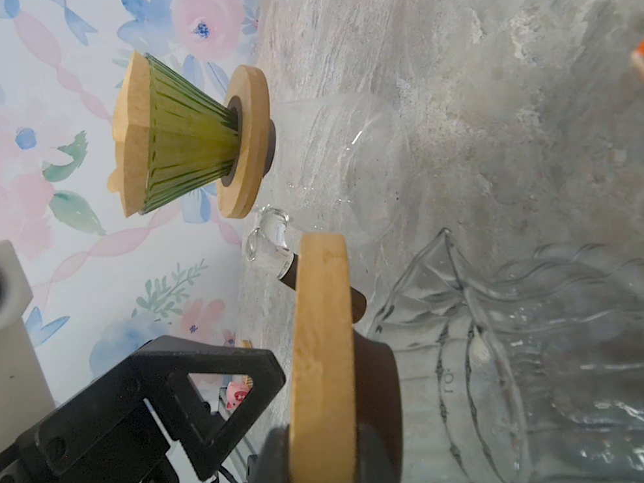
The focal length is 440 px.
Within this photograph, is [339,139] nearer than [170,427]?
No

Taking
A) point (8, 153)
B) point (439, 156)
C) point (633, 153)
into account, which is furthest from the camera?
point (8, 153)

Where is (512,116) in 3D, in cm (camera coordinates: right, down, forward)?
(10.4, -6.5, 23.5)

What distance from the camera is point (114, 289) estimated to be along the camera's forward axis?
0.704m

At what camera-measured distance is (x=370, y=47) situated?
0.378 meters

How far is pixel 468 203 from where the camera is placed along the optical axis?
0.263 meters

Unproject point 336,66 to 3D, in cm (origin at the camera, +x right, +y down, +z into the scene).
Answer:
(1.4, -17.0, 43.8)

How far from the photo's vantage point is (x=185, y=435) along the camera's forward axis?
215mm

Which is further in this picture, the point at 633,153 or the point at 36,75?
the point at 36,75

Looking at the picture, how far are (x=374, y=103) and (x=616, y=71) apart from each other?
0.204 metres

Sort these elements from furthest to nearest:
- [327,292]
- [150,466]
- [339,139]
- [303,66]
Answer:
[303,66], [339,139], [150,466], [327,292]

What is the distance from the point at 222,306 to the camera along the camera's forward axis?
78.4 cm

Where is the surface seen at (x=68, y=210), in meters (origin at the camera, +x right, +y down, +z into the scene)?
(-0.389, -0.047, 0.670)

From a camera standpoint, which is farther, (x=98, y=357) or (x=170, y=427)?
(x=98, y=357)

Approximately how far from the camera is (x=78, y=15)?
2.213 feet

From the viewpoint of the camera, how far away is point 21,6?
640mm

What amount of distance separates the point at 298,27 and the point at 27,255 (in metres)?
0.497

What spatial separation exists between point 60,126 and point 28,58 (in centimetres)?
10.4

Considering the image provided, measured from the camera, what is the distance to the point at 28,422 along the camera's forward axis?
0.192 meters

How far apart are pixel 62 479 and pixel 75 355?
1.885 feet

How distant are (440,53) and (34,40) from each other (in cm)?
65.4

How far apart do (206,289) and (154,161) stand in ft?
1.815

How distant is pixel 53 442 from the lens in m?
0.179
